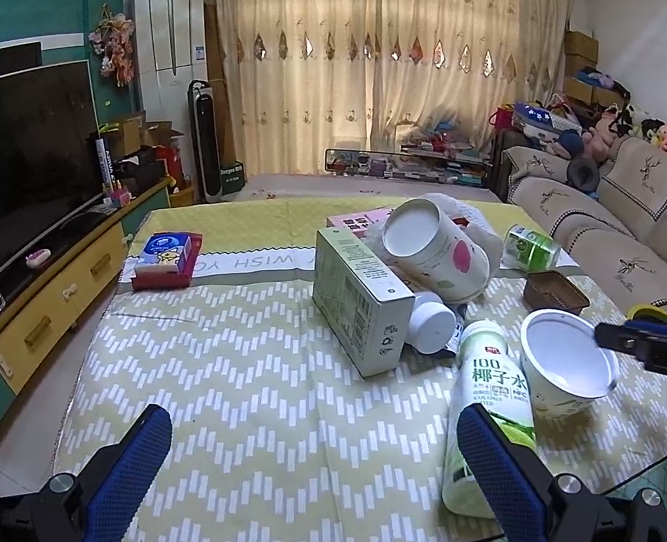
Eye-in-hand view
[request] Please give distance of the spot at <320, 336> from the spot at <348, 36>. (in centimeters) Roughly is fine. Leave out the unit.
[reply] 282
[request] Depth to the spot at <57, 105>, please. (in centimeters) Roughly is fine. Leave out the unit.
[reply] 120
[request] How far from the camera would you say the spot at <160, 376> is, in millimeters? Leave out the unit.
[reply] 251
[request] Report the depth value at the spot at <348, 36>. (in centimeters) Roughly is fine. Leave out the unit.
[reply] 234
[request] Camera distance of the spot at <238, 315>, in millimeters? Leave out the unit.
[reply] 319
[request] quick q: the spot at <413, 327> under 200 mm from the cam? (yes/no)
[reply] No.
